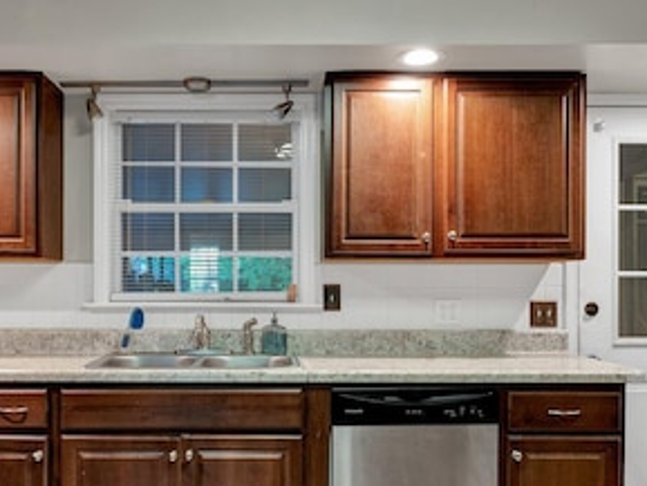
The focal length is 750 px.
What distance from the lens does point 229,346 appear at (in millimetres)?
3327

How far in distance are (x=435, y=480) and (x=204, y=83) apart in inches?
74.1

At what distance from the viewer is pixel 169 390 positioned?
105 inches

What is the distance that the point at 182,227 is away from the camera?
347 centimetres

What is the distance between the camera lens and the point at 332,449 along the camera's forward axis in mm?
2693

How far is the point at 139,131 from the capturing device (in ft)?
11.4

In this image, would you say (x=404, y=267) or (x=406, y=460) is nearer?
(x=406, y=460)

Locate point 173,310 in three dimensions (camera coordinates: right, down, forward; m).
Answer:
(-0.69, 0.31, 3.37)

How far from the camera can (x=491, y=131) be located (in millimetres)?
3118

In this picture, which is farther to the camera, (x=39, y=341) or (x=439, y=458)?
(x=39, y=341)

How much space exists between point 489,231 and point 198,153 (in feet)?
4.45

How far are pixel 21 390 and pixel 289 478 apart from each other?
1027mm

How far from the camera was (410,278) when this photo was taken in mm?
3463

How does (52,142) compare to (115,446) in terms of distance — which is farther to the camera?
(52,142)

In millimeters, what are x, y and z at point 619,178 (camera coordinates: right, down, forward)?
(1365, -292, 3659)

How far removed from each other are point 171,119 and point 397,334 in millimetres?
1419

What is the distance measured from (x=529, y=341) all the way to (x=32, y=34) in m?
2.46

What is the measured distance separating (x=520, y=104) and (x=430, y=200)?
523mm

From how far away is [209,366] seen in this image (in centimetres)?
316

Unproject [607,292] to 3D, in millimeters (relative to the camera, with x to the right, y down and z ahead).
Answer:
(1314, 238, 3615)

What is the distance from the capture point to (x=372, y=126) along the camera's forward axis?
3.09 metres
